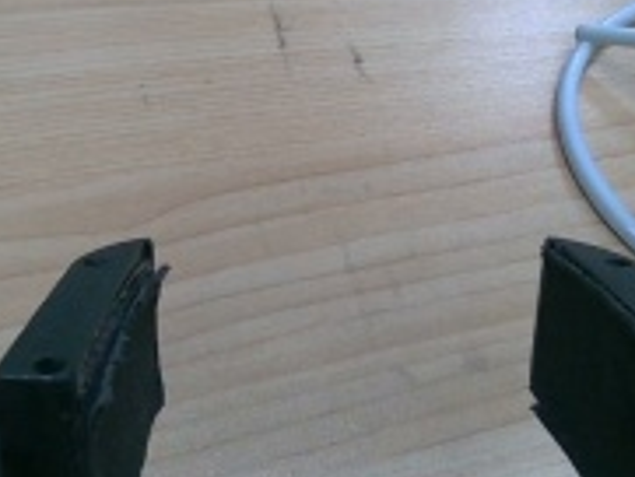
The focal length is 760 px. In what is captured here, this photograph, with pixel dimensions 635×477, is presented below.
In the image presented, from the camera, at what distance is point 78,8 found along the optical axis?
0.232m

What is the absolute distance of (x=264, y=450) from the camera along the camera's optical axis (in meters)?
0.151

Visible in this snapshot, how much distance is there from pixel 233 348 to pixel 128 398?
8.3cm

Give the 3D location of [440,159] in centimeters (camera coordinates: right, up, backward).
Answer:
(3.2, 2.1, -20.4)

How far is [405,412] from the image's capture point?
0.159 metres

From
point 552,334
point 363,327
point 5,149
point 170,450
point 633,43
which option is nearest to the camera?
point 552,334

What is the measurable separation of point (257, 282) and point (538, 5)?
0.140 metres

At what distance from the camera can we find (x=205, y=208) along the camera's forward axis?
0.616 ft

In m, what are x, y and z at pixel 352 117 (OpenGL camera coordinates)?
(0.009, 0.033, -0.211)

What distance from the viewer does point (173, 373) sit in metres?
0.160

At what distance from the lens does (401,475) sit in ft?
0.495

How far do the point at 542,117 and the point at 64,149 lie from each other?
0.428 feet

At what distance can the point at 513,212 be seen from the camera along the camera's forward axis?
195mm

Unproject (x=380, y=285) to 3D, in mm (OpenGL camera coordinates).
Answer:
(14, -11, -178)

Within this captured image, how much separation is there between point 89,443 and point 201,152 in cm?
13.6

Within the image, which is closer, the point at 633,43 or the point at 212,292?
the point at 212,292

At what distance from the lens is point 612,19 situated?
0.241 m

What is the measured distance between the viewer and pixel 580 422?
0.310 ft

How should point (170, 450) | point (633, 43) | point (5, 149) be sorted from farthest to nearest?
point (633, 43), point (5, 149), point (170, 450)

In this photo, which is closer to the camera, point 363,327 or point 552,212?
point 363,327

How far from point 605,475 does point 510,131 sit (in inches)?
5.40

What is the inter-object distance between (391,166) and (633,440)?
126 millimetres
